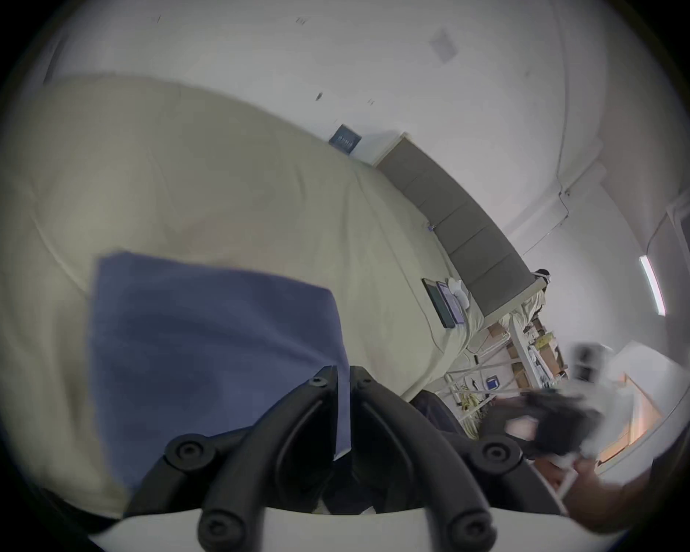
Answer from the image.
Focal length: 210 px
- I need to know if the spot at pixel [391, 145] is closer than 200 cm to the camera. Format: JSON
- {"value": true}
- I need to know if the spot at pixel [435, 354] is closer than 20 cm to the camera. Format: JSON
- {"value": false}
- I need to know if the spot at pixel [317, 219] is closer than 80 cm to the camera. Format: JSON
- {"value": true}
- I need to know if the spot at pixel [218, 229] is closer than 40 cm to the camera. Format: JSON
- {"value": true}
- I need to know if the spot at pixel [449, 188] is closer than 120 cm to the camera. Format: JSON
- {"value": true}
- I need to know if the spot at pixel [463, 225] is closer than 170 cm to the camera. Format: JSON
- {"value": true}
